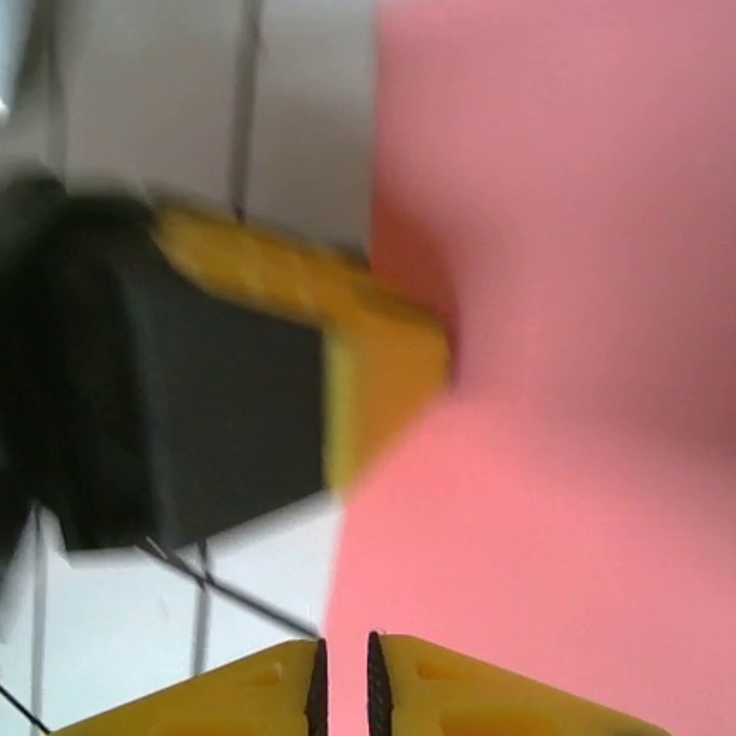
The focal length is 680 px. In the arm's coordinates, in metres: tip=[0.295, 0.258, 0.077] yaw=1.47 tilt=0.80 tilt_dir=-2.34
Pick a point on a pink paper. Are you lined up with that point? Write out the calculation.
Pink paper: at (631, 190)
Going straight down, the gripper lands at: (540, 581)
Error right in the picture ≈ 0.022 m
Error up in the picture ≈ 0.076 m
Picture right, in the arm's axes = (cos(yaw), sin(yaw)) = (cos(1.47), sin(1.47)) = (0.101, 0.995)
Picture up, in the arm's axes = (-sin(yaw), cos(yaw)) = (-0.995, 0.101)
Move = error right · picture right + error up · picture up = 0.022 · (0.101, 0.995) + 0.076 · (-0.995, 0.101) = (-0.073, 0.030) m
Target = tip + move = (0.295, 0.258) + (-0.073, 0.030) = (0.222, 0.288) m
Distance to move = √((-0.073)² + 0.030²) = 0.079 m
Lined up (within 0.02 m)? 0.079 ≥ 0.02, so no
